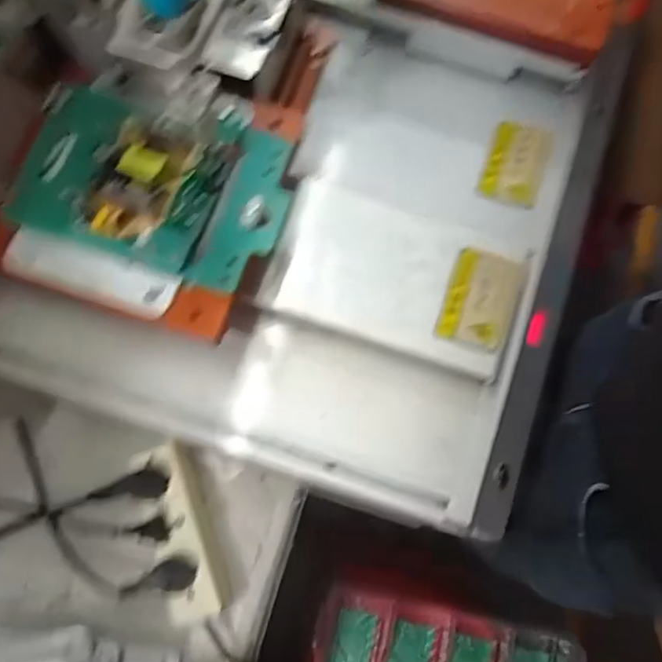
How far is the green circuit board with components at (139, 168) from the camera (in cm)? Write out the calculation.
Edge pixels: (33, 139), (218, 198)
Actual size ~ 14.4 cm
Size in pixels = sqrt((218 - 33)**2 + (198 - 139)**2) = 194 px
Focal length ~ 590 px
Depth = focal length * actual size / size in pixels = 590 * 14.4 / 194 = 43.8 cm
